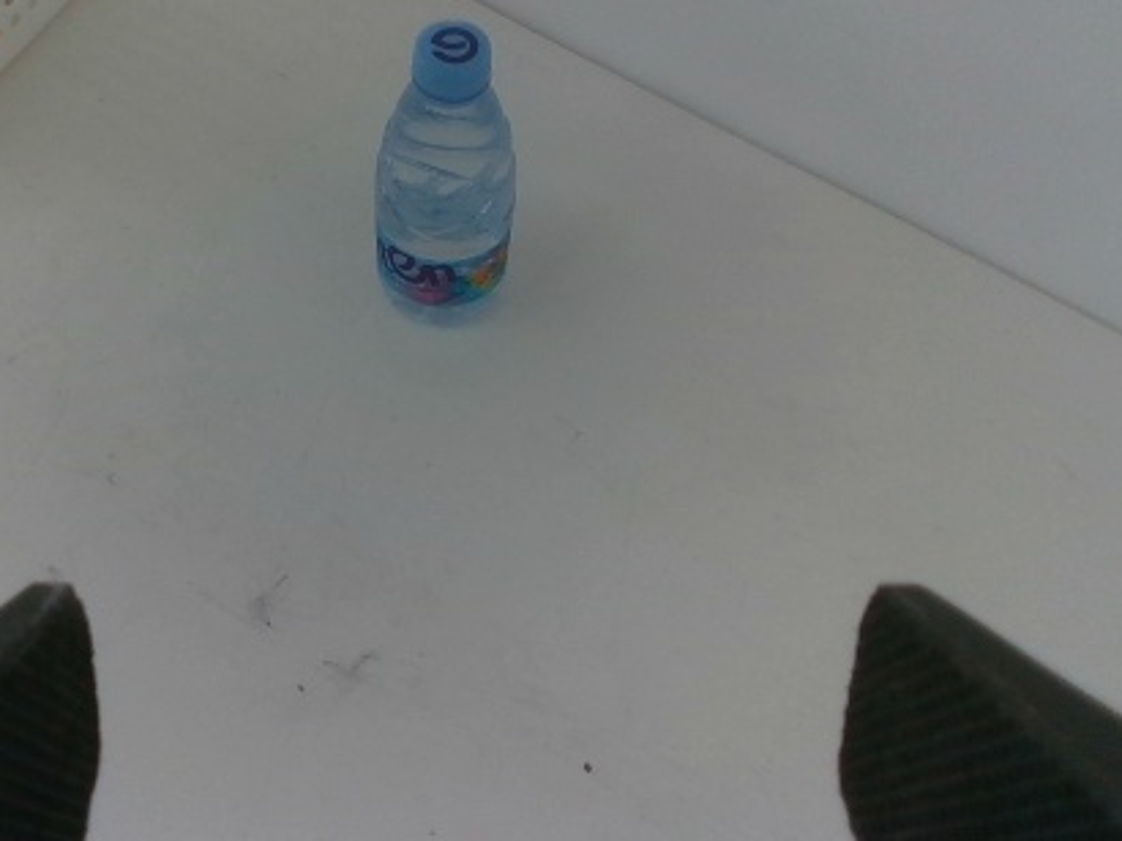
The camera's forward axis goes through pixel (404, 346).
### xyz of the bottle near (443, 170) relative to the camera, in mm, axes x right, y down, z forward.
(17, -77, 536)

